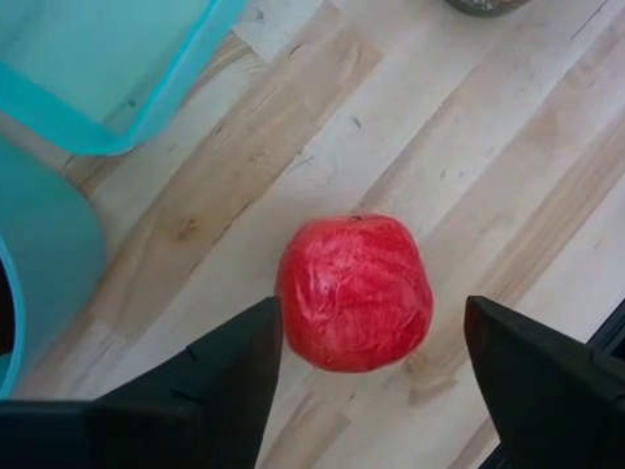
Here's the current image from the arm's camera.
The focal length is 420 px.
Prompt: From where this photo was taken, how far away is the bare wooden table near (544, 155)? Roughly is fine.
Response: about 26 cm

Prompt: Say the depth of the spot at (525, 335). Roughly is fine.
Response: about 8 cm

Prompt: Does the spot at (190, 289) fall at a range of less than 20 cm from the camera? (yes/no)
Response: no

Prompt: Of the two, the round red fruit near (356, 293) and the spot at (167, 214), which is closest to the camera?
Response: the round red fruit near (356, 293)

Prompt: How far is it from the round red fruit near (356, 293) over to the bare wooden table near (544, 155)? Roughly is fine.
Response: about 17 cm

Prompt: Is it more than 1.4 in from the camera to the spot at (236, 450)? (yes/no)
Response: yes

